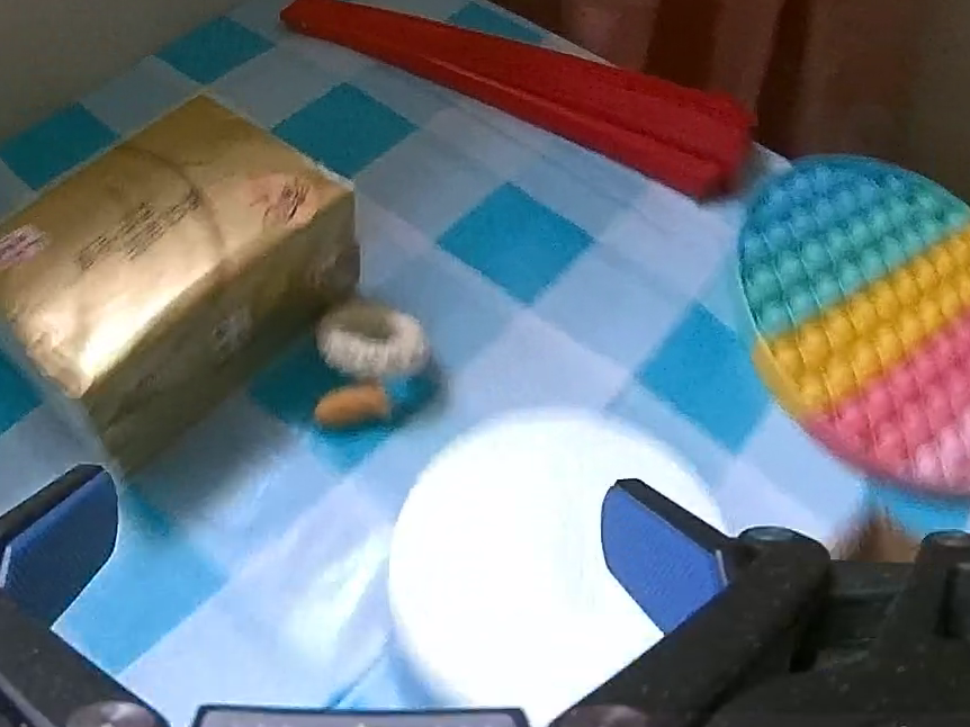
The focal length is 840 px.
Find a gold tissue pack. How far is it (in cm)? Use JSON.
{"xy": [154, 275], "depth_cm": 28.0}
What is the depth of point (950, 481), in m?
0.28
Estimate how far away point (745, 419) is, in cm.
31.1
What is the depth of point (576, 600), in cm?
20.1
